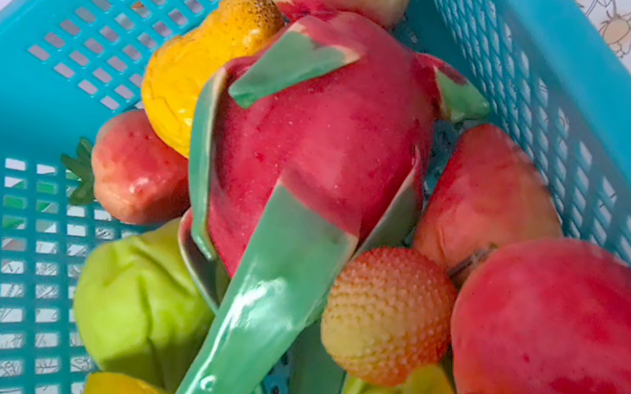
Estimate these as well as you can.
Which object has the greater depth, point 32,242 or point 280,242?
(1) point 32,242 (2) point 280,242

(1) point 32,242

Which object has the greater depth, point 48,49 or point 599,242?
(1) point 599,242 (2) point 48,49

(2) point 48,49

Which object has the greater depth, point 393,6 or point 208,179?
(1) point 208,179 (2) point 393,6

(2) point 393,6

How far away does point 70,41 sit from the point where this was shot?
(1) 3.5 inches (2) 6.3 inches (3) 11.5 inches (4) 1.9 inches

(3) 11.5 inches

